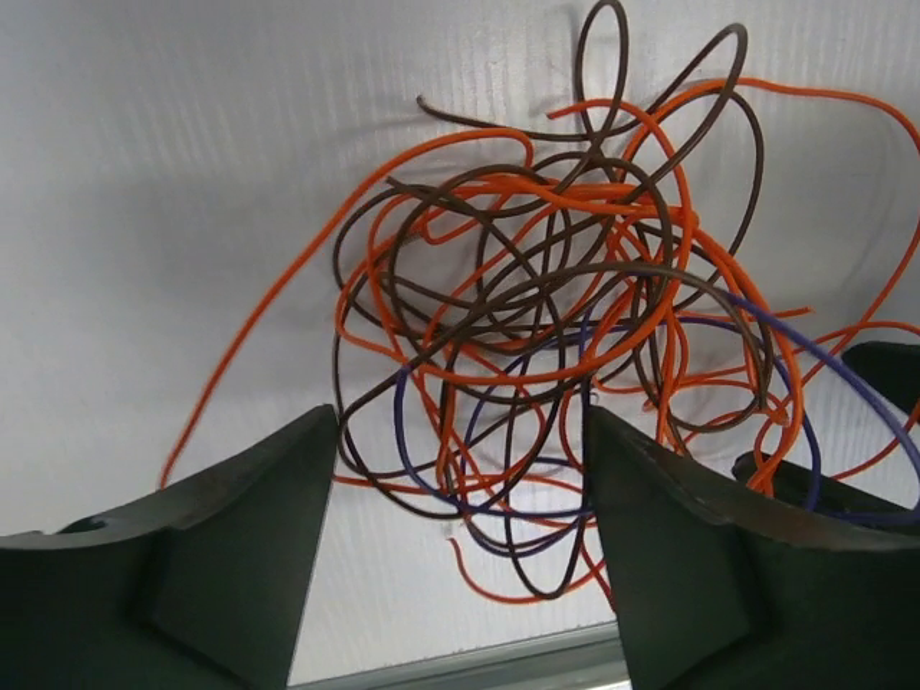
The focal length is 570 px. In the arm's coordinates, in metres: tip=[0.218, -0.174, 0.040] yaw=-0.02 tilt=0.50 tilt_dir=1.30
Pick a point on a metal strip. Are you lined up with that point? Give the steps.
Metal strip: pixel (580, 660)
Where the gripper would land: (428, 381)
Gap right in the picture ≈ 0.064 m
Gap up in the picture ≈ -0.139 m
Picture right, in the arm's axes = (cos(yaw), sin(yaw)) = (cos(-0.02), sin(-0.02)) = (1.000, -0.020)
Picture up, in the arm's axes = (-sin(yaw), cos(yaw)) = (0.020, 1.000)
Move = gap right × picture right + gap up × picture up = 0.064 × (1.000, -0.020) + (-0.139) × (0.020, 1.000) = (0.061, -0.140) m
New position = tip + move = (0.218, -0.174) + (0.061, -0.140) = (0.279, -0.314) m
Length of the move = √(0.061² + (-0.140)²) = 0.153 m
Lined up (within 0.02 m)? 0.153 ≥ 0.02, so no
